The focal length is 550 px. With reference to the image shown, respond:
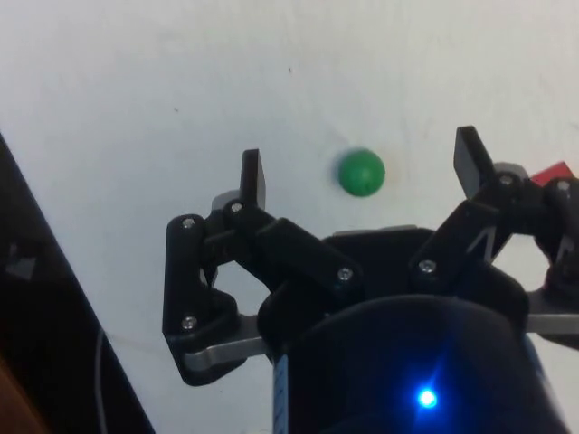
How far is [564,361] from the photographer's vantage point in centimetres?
66.0

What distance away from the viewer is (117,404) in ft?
2.58

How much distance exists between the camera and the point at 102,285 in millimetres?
648

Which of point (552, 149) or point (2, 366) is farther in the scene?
point (2, 366)

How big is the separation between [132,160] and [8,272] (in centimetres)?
115.6

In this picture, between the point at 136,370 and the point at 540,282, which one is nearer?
the point at 540,282

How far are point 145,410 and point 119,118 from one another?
0.45 meters

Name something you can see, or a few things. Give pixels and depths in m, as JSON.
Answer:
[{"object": "green ball", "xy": [362, 173], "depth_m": 0.492}]

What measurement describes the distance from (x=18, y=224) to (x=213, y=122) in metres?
1.11

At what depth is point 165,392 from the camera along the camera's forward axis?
2.480 feet

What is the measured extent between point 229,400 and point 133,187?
0.35 meters

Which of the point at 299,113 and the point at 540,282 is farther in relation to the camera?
the point at 540,282

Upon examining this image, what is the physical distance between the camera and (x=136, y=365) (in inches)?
28.65

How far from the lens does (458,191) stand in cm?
53.7

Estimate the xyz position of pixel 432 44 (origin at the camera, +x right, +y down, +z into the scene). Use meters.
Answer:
(0.117, -0.151, 0.459)

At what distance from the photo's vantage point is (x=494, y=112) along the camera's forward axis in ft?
1.60

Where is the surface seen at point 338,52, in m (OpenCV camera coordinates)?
(0.040, -0.147, 0.468)

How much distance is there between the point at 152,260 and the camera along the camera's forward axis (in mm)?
621
